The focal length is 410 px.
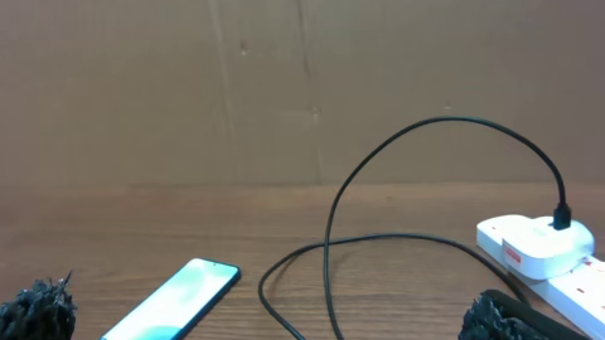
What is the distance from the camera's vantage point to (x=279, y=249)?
20.12 inches

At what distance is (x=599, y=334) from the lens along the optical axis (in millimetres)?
329

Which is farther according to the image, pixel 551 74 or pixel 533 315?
pixel 551 74

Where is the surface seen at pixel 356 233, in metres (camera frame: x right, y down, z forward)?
(0.066, 0.080, 0.523)

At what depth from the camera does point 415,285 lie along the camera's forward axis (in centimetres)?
42.0

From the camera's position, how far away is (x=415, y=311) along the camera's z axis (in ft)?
1.27

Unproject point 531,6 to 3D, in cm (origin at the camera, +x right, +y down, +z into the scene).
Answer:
(28.1, -20.1, 51.2)

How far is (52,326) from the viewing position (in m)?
0.08

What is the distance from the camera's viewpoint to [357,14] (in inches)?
22.24

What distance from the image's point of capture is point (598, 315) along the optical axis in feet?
1.08

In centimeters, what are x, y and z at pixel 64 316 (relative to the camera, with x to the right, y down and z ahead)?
(-5.4, 3.3, 9.0)

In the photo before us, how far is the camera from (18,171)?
2.793 ft

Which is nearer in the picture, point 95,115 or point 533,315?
point 533,315

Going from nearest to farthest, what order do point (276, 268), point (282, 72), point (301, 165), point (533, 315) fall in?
point (533, 315) → point (276, 268) → point (282, 72) → point (301, 165)

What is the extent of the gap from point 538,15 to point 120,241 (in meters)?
0.63

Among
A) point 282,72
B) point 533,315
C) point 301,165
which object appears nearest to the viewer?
point 533,315

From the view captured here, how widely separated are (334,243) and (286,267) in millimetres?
69

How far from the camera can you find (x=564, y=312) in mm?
360

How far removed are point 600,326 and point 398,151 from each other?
342 mm

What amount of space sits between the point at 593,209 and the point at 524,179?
10.0 centimetres

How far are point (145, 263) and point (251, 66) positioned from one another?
32.8 cm

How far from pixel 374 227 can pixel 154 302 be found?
0.910 ft

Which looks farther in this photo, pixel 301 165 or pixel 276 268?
pixel 301 165
